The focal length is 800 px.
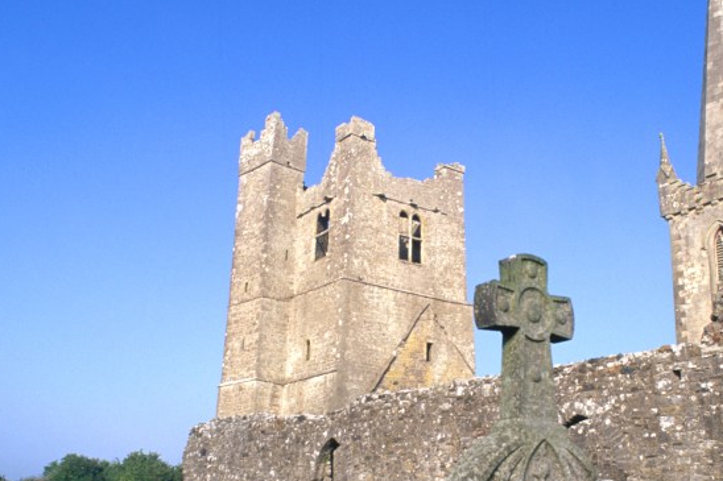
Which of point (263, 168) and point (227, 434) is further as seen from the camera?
point (263, 168)

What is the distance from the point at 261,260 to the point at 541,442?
97.0 feet

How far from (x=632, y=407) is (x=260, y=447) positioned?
1185cm

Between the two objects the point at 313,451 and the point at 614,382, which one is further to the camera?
the point at 313,451

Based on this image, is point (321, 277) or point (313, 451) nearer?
point (313, 451)

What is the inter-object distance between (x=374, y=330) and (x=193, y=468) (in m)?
10.6

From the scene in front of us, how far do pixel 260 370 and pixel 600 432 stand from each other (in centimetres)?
2238

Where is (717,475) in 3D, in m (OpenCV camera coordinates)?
(4.72, 3.12, 10.34)

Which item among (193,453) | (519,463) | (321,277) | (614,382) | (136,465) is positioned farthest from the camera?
(136,465)

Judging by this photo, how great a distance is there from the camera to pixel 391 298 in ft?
106

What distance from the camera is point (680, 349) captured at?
36.6 feet

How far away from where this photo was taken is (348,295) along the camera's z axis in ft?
102

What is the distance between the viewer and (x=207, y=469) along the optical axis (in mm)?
22279

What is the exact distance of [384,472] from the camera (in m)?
16.7

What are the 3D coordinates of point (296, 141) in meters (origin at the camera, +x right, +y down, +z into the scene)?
(-2.94, -4.41, 36.17)

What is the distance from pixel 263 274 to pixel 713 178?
17996 mm

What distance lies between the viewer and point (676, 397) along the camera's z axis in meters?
11.0

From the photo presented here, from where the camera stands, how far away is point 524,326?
5.33m

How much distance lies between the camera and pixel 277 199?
1375 inches

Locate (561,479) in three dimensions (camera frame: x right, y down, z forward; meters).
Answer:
(1.27, 1.51, 4.94)

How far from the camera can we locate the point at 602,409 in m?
11.9

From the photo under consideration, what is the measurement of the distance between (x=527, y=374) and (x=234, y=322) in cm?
2995

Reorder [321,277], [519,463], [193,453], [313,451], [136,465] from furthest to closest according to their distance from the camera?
[136,465] → [321,277] → [193,453] → [313,451] → [519,463]
